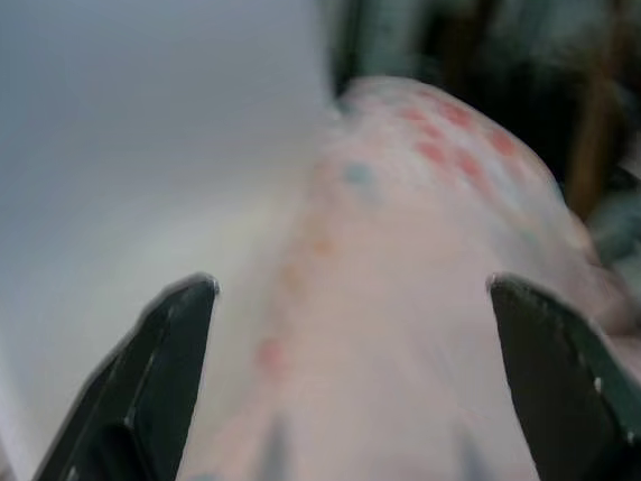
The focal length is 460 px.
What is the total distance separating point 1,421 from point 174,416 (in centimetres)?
32.1

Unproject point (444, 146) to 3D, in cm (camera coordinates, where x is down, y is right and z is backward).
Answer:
(-8.6, 11.4, -42.3)

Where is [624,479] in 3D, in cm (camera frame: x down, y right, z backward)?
(3.5, 4.5, -6.8)

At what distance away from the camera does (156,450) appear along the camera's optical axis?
2.96 inches

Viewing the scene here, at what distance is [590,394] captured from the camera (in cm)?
7.3

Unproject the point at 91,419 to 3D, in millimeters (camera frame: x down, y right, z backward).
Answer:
(26, -33, -66)

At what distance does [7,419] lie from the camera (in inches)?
12.60

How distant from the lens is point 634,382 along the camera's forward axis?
7.5cm

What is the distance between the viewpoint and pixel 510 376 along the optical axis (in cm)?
10.4

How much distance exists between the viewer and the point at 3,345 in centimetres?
34.1

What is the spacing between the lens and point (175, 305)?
0.092 metres

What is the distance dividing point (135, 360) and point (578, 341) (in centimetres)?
7.7

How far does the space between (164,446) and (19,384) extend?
1.085 ft

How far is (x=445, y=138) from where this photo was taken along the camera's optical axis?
43.3cm

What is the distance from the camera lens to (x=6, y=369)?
33.6cm
